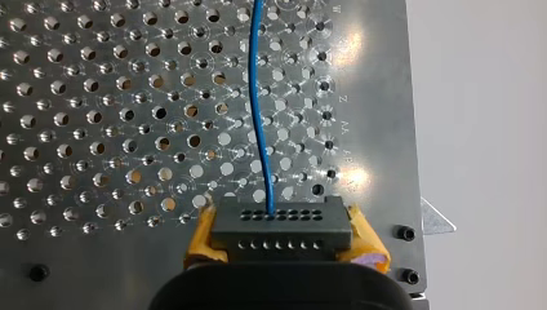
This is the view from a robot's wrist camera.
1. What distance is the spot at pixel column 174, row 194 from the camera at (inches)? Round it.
approx. 10 inches
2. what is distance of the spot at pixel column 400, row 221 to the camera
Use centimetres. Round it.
approx. 27 centimetres
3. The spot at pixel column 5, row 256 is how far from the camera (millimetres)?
approx. 244 millimetres
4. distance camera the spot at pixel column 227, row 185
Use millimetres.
approx. 258 millimetres
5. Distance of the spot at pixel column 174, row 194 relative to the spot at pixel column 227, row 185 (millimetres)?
approx. 35 millimetres
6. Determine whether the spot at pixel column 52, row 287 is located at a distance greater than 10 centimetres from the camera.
yes
